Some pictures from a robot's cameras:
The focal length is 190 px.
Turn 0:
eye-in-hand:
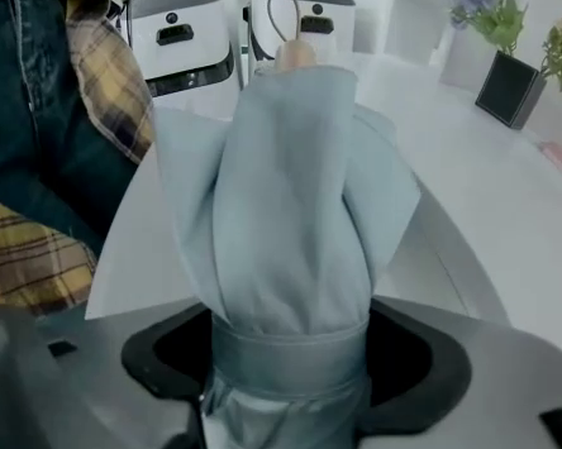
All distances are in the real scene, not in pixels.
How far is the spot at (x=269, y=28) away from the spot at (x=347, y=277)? ~41.3 inches.
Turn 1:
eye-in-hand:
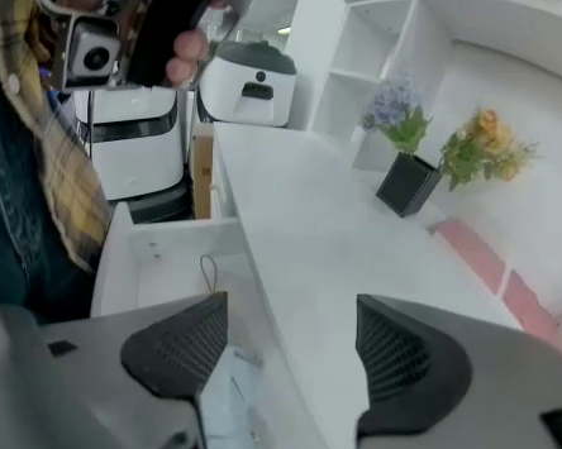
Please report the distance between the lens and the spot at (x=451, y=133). ~15.6 inches.
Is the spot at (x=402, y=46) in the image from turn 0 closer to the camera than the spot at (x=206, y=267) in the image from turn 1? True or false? False.
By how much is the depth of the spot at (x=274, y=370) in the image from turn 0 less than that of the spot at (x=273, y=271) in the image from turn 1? 6.0 inches.
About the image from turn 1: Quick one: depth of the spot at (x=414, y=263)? ~11.2 inches.
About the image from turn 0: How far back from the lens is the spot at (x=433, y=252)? ~8.2 inches.
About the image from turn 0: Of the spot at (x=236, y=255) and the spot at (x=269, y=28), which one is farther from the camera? The spot at (x=269, y=28).
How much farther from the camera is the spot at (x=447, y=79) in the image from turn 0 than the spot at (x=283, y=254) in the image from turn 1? 1.5 inches.
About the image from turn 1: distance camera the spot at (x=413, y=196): ~13.3 inches.
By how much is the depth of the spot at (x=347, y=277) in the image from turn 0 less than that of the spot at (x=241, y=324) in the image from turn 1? 8.7 inches.
